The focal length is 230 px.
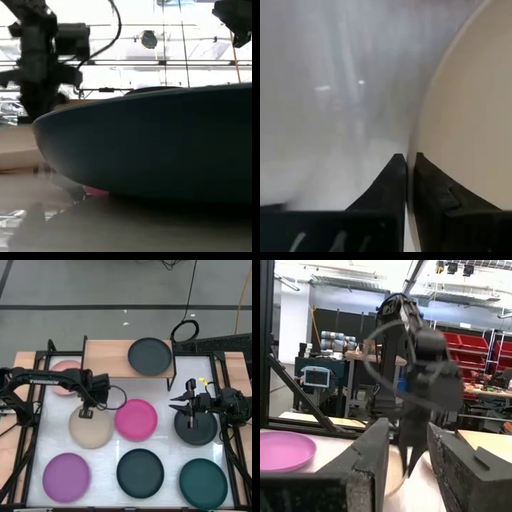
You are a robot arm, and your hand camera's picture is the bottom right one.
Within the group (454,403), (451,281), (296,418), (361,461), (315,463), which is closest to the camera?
(361,461)

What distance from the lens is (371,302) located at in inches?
193.48

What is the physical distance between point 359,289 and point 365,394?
276.0 centimetres

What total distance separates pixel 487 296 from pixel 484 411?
2.941 meters

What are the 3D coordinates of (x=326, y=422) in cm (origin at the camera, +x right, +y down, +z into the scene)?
(-18.0, 11.2, 68.1)

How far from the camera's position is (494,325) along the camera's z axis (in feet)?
16.450

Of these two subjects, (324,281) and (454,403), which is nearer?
(454,403)

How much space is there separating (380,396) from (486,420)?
2.836 m

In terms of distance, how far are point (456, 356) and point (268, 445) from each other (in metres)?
3.638

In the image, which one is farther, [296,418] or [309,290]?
[309,290]

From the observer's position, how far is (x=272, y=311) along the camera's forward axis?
62.4cm

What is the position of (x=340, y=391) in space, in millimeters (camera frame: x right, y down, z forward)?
(-570, 65, 2791)

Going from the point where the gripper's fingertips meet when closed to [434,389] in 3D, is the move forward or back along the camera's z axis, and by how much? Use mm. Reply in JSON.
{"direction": "forward", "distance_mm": 225}

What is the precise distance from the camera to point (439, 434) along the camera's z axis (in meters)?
0.091

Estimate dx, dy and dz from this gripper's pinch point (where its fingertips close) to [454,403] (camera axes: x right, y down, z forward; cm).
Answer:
(9.6, 0.8, 23.6)

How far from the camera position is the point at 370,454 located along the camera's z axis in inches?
2.70

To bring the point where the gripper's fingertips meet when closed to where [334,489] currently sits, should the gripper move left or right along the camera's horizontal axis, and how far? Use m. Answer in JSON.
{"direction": "left", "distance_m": 0.017}

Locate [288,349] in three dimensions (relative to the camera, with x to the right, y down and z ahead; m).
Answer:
(-2.207, -0.830, 5.038)

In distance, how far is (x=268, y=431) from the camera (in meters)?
0.654

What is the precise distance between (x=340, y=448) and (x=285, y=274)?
519.6 cm

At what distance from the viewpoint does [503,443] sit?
0.426 m

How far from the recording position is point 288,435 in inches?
23.85

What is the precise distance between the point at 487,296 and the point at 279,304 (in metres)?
4.486

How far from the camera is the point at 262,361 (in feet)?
2.066

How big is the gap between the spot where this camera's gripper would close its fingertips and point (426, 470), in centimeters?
50.5

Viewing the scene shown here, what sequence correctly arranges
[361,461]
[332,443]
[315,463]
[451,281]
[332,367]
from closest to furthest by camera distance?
[361,461] < [315,463] < [332,443] < [332,367] < [451,281]
